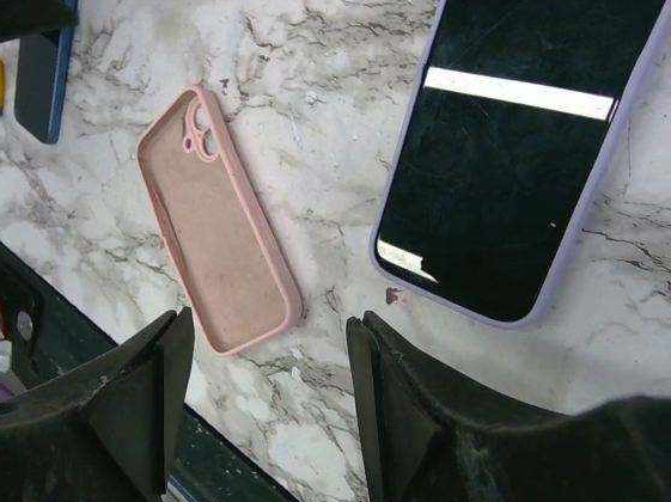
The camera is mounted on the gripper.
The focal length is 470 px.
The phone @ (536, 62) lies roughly 12.7 cm from the fingertips.
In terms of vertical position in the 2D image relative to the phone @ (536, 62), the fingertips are further down.
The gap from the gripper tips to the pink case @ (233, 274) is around 13.2 cm.
